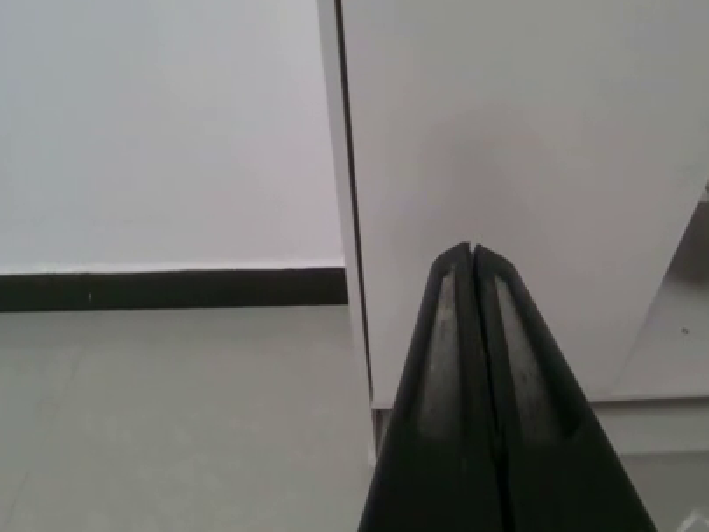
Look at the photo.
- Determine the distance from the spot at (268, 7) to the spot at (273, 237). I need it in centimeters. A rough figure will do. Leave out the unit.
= 30
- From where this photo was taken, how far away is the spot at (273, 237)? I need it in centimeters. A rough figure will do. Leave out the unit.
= 80
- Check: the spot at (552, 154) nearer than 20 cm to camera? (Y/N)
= N
